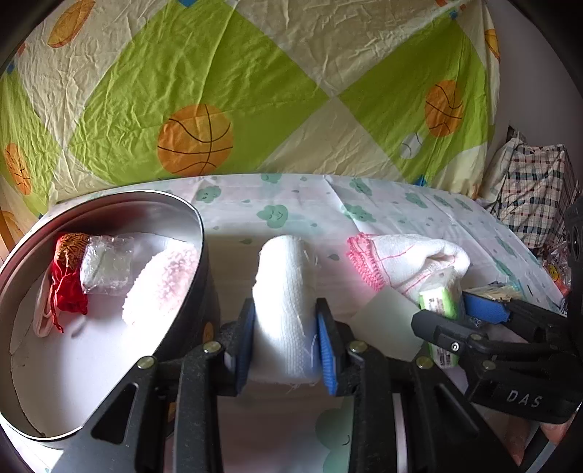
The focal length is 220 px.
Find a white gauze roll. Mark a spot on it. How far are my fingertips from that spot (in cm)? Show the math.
Where the fingertips would meet: pixel (284, 306), depth ≈ 13.1 cm
White gauze roll: pixel (286, 352), depth ≈ 8.9 cm
Forward = object depth − fingertip depth = 8.9 − 13.1 = -4.2 cm
Right of the fingertips ≈ 0.1 cm
Down from the fingertips ≈ 1.0 cm
Straight-line distance = √(forward² + right² + down²) = √((-4.2)² + 0.1² + 1.0²) = 4.3 cm
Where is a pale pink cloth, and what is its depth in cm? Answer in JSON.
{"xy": [399, 261], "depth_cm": 18.2}
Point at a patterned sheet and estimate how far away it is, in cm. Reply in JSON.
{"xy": [243, 211], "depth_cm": 30.9}
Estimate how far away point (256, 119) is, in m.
0.338
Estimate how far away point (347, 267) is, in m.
0.227
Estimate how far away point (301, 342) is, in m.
0.092
